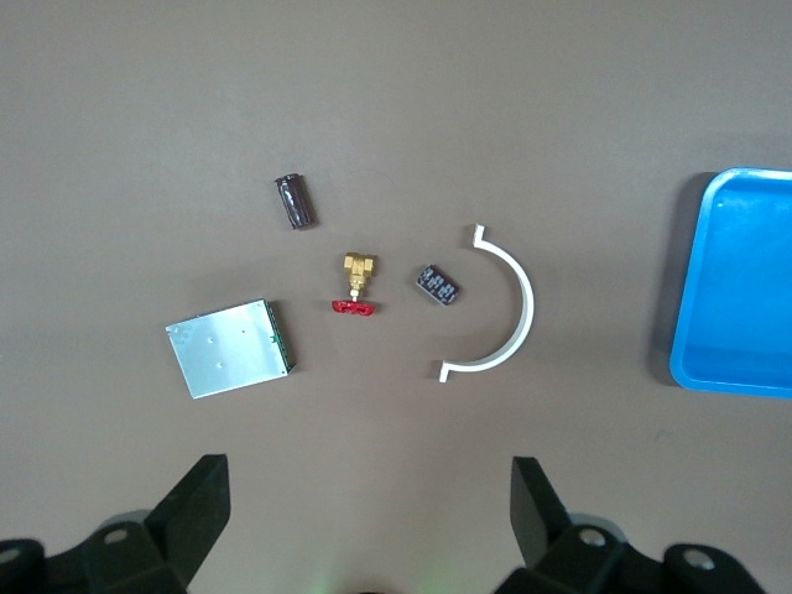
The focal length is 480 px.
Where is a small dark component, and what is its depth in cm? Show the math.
Pixel: (433, 279)
Endpoints: (422, 272), (453, 299)
Size in pixels = sqrt((453 - 422)^2 + (299 - 272)^2) = 41 px
Real size ≈ 4.9 cm
Depth = focal length * real size / size in pixels = 480 * 4.9 / 41 = 57.4 cm
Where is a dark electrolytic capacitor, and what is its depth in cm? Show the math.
Pixel: (290, 185)
Endpoints: (287, 176), (306, 227)
Size in pixels = sqrt((306 - 287)^2 + (227 - 176)^2) = 54 px
Real size ≈ 6.2 cm
Depth = focal length * real size / size in pixels = 480 * 6.2 / 54 = 55.1 cm
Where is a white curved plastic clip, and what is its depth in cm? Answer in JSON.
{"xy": [493, 359], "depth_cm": 59.0}
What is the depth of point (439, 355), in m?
0.615
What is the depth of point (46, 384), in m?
0.643
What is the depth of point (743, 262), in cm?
57.5
